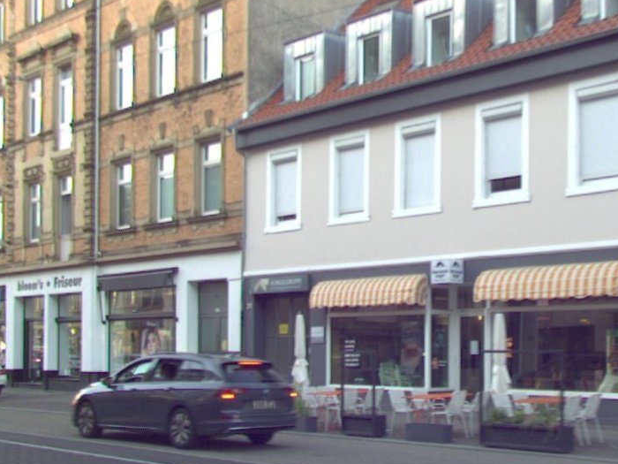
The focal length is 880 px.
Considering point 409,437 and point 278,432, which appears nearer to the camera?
point 278,432

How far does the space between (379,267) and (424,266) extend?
135 cm

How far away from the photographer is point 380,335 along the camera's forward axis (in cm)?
2398

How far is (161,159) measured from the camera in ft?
93.0

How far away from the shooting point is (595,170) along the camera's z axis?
17.4m

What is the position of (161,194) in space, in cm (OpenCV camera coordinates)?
(-458, -107, 2830)

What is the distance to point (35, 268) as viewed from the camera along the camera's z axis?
32749 mm

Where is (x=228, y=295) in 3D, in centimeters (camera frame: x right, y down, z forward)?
(-225, 176, 2507)

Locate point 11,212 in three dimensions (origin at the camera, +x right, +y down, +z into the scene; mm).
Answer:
(-11125, -616, 34415)

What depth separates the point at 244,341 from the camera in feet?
80.0

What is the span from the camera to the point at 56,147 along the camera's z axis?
32456 mm

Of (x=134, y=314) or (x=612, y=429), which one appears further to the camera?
(x=134, y=314)

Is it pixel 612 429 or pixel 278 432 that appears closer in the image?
pixel 278 432

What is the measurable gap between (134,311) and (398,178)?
1591 cm

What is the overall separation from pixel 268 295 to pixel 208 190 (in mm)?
4315

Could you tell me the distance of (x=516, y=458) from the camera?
41.6ft

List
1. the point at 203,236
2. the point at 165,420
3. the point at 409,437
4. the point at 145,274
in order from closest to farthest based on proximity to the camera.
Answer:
the point at 165,420
the point at 409,437
the point at 203,236
the point at 145,274

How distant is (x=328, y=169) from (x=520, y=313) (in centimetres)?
681

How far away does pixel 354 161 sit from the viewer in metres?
22.3

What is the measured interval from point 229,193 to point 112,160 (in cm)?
625

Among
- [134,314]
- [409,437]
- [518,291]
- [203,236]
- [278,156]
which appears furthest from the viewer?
[134,314]

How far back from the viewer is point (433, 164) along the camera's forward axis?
2046 centimetres

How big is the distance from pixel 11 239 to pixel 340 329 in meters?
17.0
